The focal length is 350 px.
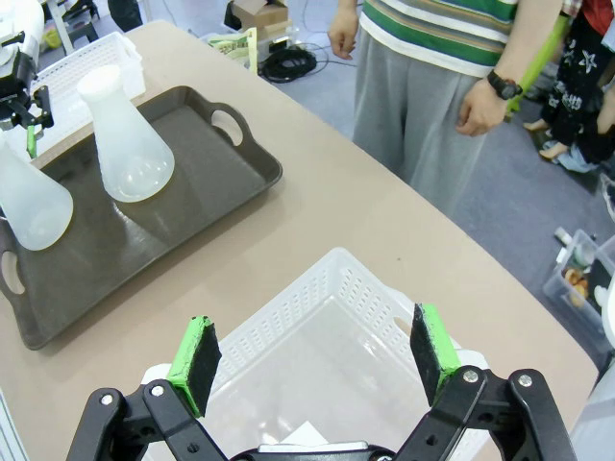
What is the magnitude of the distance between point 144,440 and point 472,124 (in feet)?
2.083

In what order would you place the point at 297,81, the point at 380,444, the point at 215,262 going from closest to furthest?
1. the point at 380,444
2. the point at 215,262
3. the point at 297,81

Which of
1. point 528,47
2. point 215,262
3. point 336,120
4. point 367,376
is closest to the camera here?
point 367,376

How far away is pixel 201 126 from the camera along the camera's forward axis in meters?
0.504

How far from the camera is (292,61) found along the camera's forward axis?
81.14 inches

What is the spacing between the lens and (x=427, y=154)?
76.0 centimetres

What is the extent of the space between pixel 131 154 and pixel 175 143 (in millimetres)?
122

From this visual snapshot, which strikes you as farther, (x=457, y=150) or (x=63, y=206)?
(x=457, y=150)

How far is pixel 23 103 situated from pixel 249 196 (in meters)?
0.317

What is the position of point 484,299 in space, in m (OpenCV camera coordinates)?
(0.205, 0.070, 0.366)

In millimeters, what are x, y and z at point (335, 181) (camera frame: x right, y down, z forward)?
(36, -76, 452)

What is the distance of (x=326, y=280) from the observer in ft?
1.091

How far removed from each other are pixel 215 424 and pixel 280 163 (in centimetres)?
30.7

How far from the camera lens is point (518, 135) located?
187.2 cm

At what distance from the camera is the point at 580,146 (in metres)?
1.607

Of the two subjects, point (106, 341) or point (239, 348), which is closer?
point (239, 348)

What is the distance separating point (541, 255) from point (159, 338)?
1.690m

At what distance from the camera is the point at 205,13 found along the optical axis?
2.616 meters

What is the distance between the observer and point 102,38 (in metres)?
0.565

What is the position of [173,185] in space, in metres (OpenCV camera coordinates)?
(-0.180, -0.071, 0.439)

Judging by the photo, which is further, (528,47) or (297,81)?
(297,81)

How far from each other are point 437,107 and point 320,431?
2.097ft

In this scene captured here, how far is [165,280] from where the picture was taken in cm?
37.2
